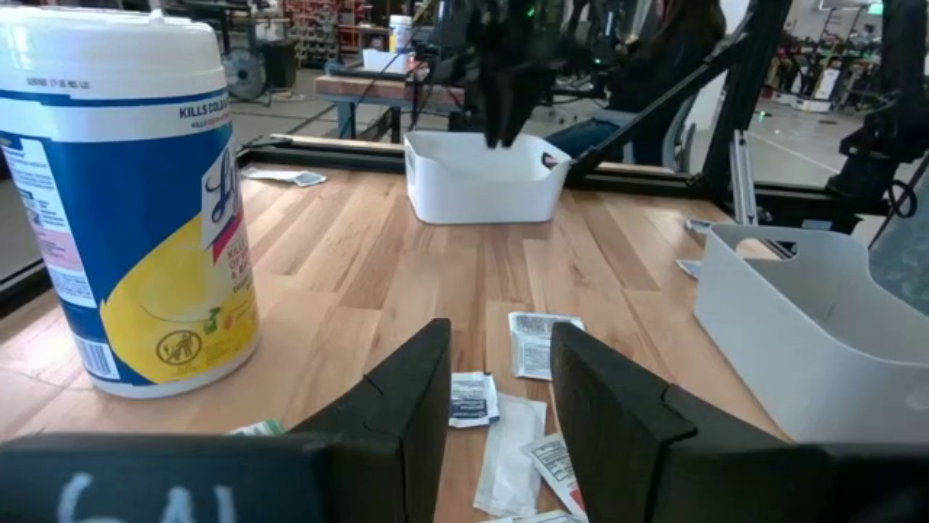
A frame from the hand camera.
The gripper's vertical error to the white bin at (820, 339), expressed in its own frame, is 0.077 m down.
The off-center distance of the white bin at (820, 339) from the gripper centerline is 0.194 m to the right.
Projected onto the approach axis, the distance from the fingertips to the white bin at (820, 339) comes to 0.144 m.
